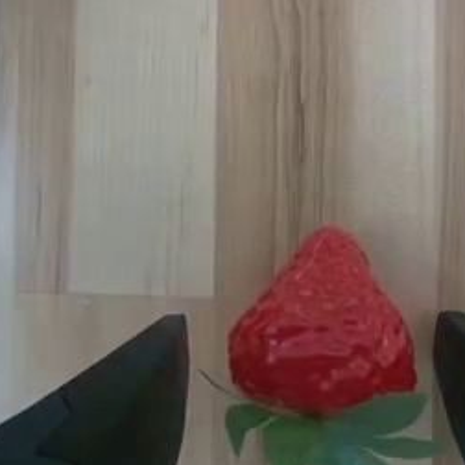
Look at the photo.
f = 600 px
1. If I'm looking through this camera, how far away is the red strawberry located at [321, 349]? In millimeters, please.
Around 90 millimeters.
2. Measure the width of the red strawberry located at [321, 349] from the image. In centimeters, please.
Around 2.7 centimeters.
